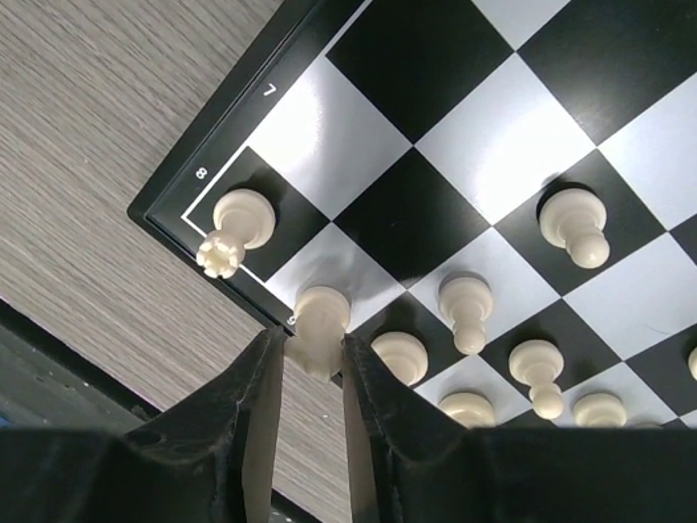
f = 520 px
How far is the spot at pixel (17, 88) located from the spot at pixel (78, 90), in cm?
approx. 2.1 centimeters

What distance is there between the spot at pixel (157, 27) and the spot at pixel (576, 41), in cm?
approx. 10.9 centimeters

Can you tell if the spot at pixel (614, 405) is more than 30 centimeters away from the camera? (Y/N)
N

I need to know which of the spot at pixel (295, 29) and the spot at pixel (78, 90) is farther from the camera.
the spot at pixel (78, 90)

Depth reading at the spot at pixel (171, 98), in cm?
approx. 15.4 centimeters

